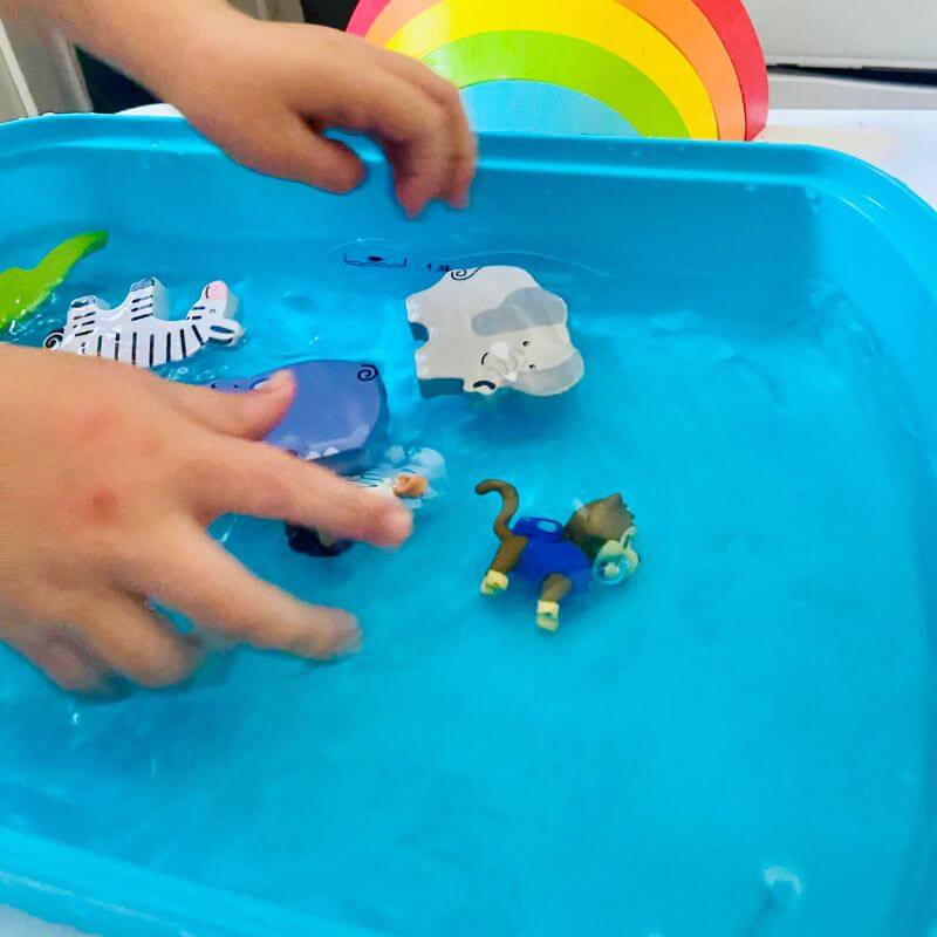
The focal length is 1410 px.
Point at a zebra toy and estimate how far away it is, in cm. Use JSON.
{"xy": [148, 326], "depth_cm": 46.5}
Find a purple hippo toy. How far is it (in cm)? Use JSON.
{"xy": [330, 415], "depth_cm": 41.6}
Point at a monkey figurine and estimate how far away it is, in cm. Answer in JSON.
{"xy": [560, 549], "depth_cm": 37.8}
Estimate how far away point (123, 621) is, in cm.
30.0
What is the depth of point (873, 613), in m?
0.373
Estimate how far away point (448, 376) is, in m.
0.425
